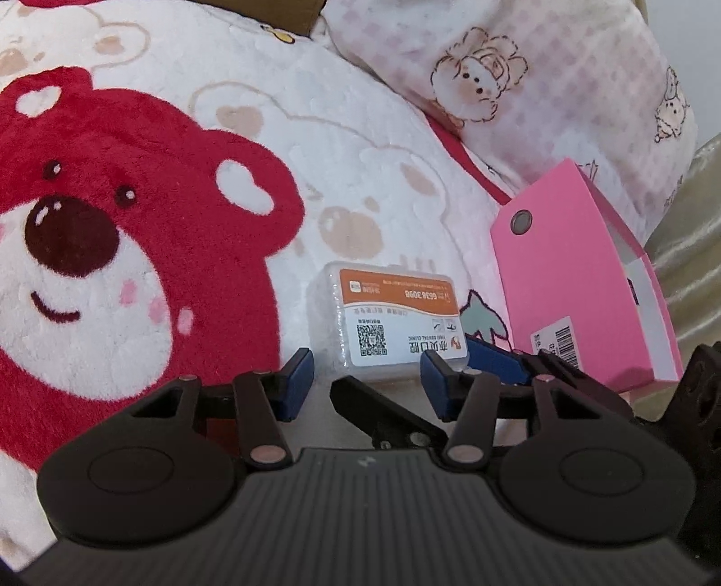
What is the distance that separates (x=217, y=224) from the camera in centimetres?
16.0

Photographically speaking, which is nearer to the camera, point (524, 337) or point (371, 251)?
point (371, 251)

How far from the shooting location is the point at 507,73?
30.9cm

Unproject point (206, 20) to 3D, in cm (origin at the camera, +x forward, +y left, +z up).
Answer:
(21.2, 14.3, 23.3)

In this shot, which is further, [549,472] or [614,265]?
[614,265]

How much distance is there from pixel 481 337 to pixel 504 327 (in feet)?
0.107

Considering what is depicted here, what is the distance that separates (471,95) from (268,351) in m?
0.342

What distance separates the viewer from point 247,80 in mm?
214

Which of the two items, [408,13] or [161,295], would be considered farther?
[408,13]

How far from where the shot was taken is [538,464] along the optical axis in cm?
5.2

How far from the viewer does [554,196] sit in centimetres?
25.5

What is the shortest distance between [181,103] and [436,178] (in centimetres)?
22.4

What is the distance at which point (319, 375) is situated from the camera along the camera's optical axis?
15.6cm

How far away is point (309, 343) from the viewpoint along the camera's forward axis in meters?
0.164

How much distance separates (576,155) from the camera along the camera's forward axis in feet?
1.172

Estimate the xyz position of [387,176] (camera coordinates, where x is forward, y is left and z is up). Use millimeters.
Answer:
(259, -19, 80)

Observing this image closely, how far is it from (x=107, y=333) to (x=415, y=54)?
35.5 cm
